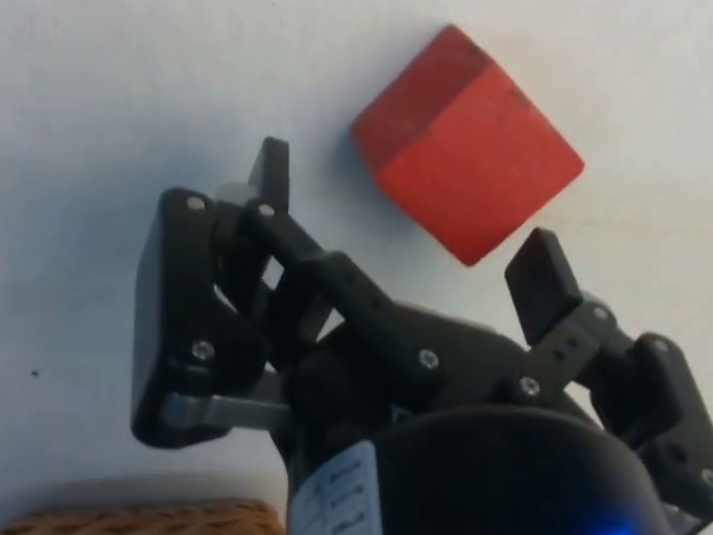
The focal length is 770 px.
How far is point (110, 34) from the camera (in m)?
0.250
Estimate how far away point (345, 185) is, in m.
0.288
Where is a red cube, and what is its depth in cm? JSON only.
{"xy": [453, 141], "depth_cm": 23.2}
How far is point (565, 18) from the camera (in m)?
0.265
